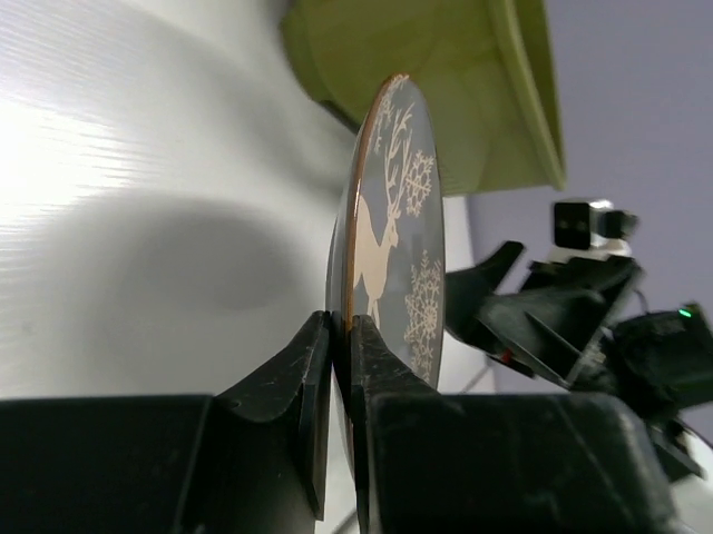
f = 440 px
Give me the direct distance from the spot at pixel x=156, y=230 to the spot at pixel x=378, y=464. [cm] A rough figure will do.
22
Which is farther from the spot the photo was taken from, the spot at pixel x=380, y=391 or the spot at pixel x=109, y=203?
spot at pixel x=109, y=203
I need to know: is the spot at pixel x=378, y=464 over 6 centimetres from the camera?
no
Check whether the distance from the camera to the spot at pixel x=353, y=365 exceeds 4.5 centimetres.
yes
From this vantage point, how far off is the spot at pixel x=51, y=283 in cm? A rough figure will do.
18
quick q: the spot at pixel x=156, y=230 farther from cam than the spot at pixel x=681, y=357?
no
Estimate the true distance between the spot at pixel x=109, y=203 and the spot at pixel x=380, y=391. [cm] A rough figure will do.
18
